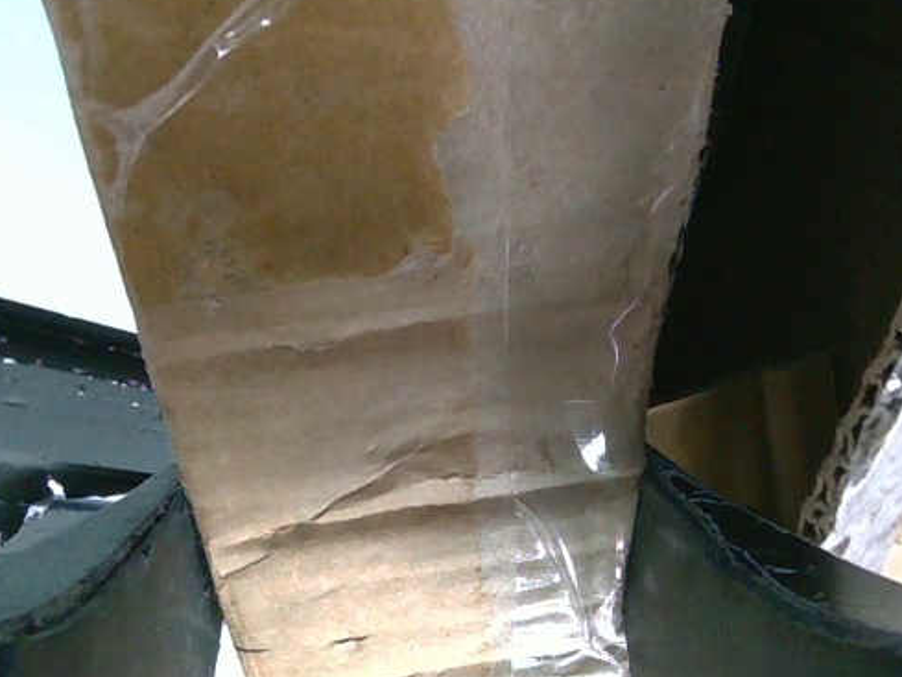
**Question:** How far to the side of the end effector does the cardboard at (x=390, y=96) lie (cm)? Tell me briefly.
**Answer:** Probably 0.3 cm to the left.

**Question:** Please tell me the depth of the cardboard at (x=390, y=96) as seen from the camera. Measure in cm. Tell me briefly.
**Answer:** It's 7.7 cm away.

